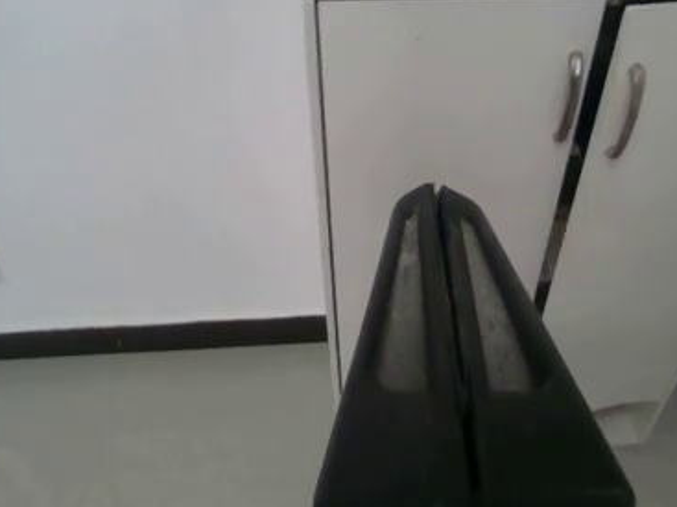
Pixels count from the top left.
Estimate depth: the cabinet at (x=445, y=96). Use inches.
around 20.0in
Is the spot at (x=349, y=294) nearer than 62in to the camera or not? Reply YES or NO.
YES
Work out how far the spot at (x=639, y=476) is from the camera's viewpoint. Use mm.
around 918mm
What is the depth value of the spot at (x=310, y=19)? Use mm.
around 443mm
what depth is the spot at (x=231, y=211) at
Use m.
around 0.918m
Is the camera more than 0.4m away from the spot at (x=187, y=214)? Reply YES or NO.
YES
